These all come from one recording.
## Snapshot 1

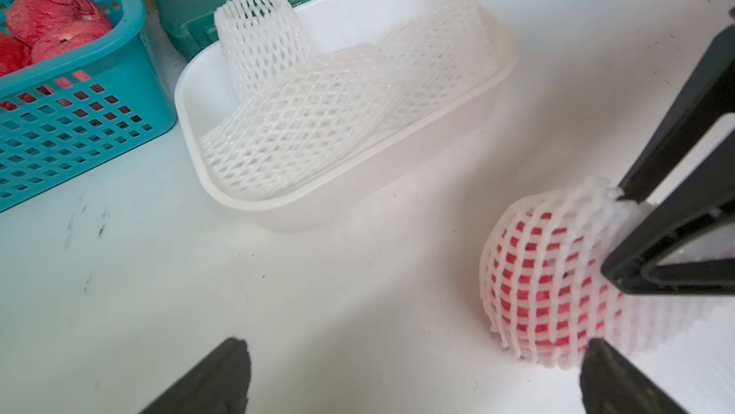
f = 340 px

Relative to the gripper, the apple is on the left.
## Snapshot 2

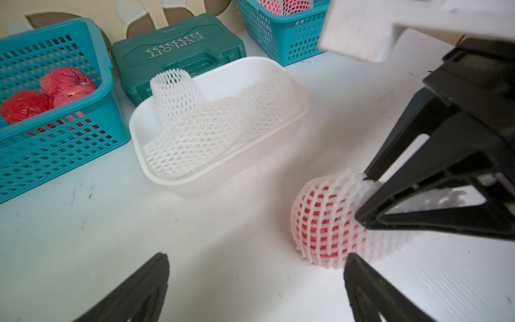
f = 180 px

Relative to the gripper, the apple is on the left.
